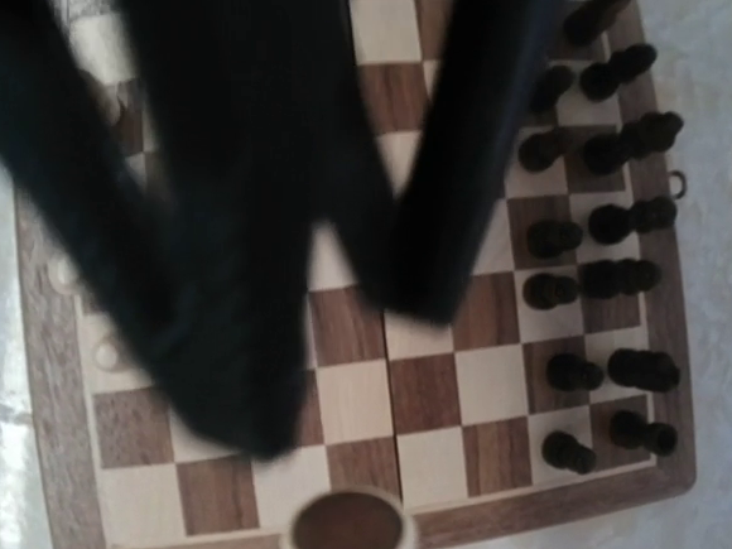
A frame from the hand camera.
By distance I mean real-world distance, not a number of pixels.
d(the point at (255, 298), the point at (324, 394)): 20 cm
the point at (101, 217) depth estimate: 7 cm
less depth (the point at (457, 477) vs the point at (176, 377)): the point at (176, 377)
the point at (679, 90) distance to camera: 32 cm
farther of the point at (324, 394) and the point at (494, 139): the point at (324, 394)
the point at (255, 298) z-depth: 5 cm
